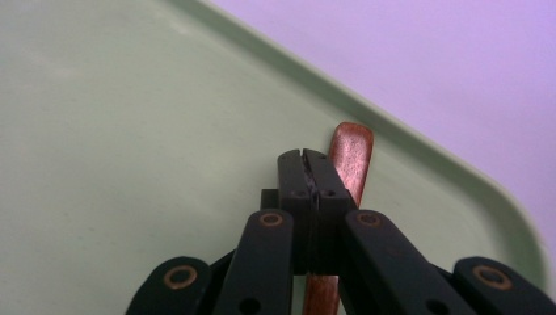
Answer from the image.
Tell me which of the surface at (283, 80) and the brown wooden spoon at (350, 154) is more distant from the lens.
surface at (283, 80)
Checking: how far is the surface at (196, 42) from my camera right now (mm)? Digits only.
135
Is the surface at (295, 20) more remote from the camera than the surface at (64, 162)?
Yes
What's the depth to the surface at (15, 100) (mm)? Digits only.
126
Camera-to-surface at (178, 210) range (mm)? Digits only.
112
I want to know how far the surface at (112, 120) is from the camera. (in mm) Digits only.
124
